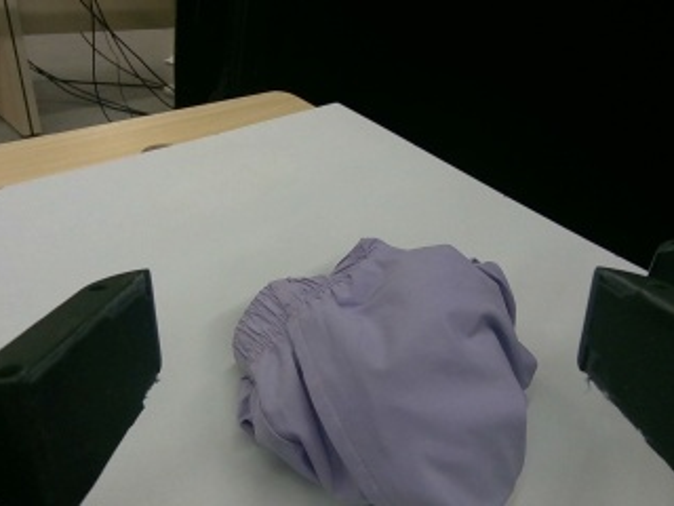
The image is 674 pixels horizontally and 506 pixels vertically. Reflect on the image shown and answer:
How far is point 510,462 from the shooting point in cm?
20.1

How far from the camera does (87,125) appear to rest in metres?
1.640

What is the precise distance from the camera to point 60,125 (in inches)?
63.29

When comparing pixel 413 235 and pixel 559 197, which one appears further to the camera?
pixel 559 197

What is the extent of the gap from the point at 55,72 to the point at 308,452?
7.165 ft

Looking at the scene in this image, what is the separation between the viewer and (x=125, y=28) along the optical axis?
1518mm

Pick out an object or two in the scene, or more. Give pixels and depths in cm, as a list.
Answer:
- garment [392, 370]: 19.4 cm

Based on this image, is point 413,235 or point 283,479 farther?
point 413,235

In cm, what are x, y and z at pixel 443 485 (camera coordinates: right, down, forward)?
(4.3, 9.4, 18.5)

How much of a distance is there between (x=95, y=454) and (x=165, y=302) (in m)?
0.241

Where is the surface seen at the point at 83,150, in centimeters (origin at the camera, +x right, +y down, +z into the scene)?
(-24.5, -9.9, 43.6)

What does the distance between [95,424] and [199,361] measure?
0.210m

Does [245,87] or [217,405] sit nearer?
[217,405]

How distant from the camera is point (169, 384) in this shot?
9.98 inches

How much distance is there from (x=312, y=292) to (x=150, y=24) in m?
1.674

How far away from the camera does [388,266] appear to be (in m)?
0.245

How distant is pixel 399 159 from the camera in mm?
525

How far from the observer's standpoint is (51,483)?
6.0 cm
